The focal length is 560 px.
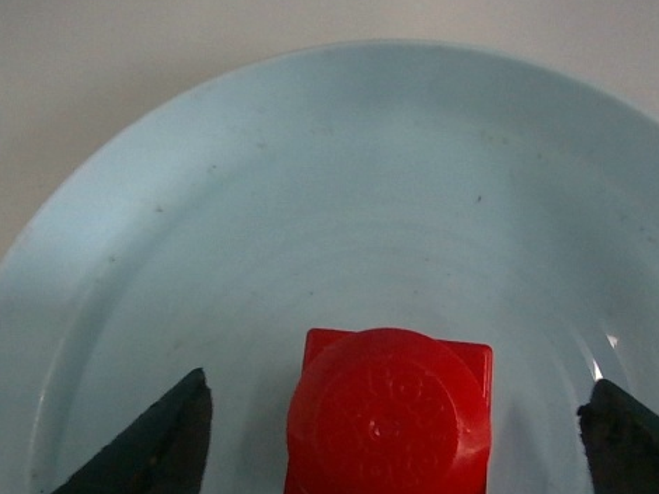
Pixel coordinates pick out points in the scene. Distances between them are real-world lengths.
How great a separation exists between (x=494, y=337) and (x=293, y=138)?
2.79 inches

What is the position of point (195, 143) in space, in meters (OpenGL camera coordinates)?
(-0.034, 0.026, -0.142)

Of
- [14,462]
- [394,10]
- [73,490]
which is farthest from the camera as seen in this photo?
[394,10]

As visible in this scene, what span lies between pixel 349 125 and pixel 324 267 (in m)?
0.04

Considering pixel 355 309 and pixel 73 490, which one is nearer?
pixel 73 490

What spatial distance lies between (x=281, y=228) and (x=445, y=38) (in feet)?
0.24

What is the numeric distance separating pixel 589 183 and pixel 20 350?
0.454ft

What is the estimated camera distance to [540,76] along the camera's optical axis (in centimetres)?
13.2

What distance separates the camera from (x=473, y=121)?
14.2 cm

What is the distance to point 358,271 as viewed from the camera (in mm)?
135

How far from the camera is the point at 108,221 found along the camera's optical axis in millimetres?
138

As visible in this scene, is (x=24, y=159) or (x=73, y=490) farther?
(x=24, y=159)

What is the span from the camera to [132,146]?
0.14 meters

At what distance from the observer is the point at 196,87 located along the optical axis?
0.14 metres

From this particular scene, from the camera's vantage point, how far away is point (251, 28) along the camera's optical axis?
0.554 feet

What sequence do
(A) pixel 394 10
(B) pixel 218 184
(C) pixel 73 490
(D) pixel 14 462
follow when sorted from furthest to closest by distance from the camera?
(A) pixel 394 10 → (B) pixel 218 184 → (D) pixel 14 462 → (C) pixel 73 490

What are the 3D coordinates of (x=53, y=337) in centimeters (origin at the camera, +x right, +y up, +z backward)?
(-6.4, -2.1, -13.1)

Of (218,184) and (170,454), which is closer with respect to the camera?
(170,454)

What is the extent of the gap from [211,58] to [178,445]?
12.1cm

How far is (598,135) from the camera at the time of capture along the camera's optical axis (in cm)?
13.1

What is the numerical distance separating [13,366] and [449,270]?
0.334 feet

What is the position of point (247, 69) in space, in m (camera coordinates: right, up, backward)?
(-0.020, 0.043, -0.136)

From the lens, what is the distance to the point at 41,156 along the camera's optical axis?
0.16m
